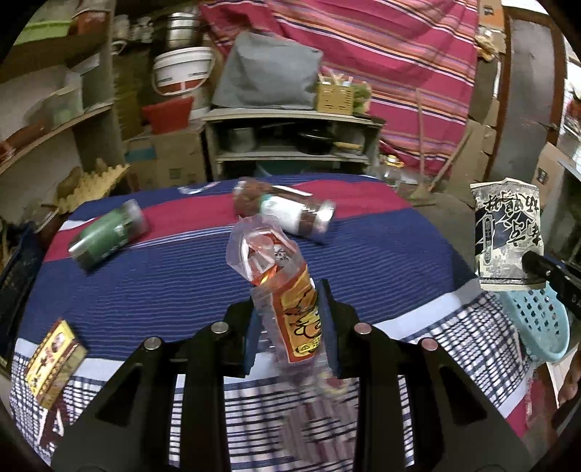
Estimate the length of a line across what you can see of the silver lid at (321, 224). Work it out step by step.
Real size ≈ 5.4 cm
Endpoints: (316, 242), (329, 200)
Apparent size = √((329 - 316)² + (242 - 200)²) = 44 px
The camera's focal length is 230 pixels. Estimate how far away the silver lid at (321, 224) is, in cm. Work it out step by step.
Depth = focal length · real size / apparent size = 230 · 5.4 / 44 = 28.2 cm
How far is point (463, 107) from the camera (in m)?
1.093
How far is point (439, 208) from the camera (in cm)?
135.5
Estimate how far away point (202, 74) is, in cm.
79.7
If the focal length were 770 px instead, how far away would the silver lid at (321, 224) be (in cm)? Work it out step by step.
Depth = focal length · real size / apparent size = 770 · 5.4 / 44 = 94.5 cm
